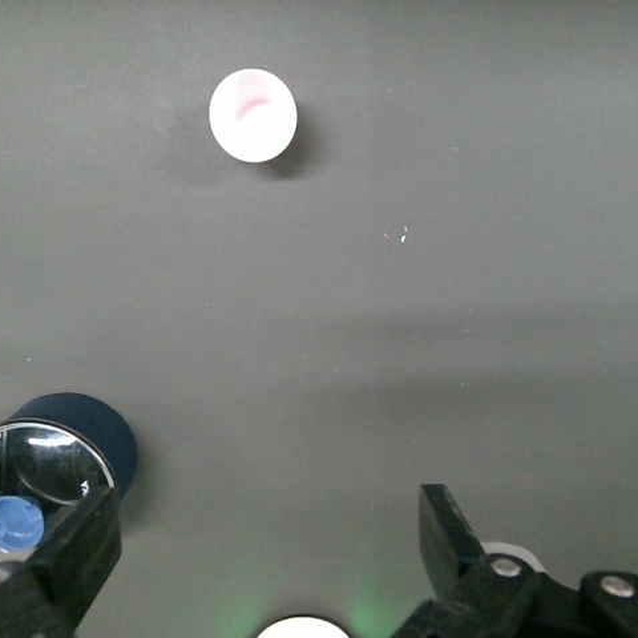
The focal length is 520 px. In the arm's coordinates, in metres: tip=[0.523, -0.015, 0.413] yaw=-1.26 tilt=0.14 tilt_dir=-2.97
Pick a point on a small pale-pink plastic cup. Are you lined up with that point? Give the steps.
Small pale-pink plastic cup: pixel (254, 117)
Spot straight below the gripper: (301, 295)
Gap right in the image ≈ -0.044 m
Gap up in the image ≈ 0.184 m
Image right, in the arm's axes = (cos(yaw), sin(yaw)) = (cos(-1.26), sin(-1.26)) = (0.306, -0.952)
Image up, in the arm's axes = (-sin(yaw), cos(yaw)) = (0.952, 0.306)
Move = gap right · image right + gap up · image up = -0.044 · (0.306, -0.952) + 0.184 · (0.952, 0.306) = (0.162, 0.098) m
New position = tip + move = (0.523, -0.015) + (0.162, 0.098) = (0.685, 0.083) m
Distance to move = √(0.162² + 0.098²) = 0.189 m
Lined up (within 0.02 m)? 0.189 ≥ 0.02, so no
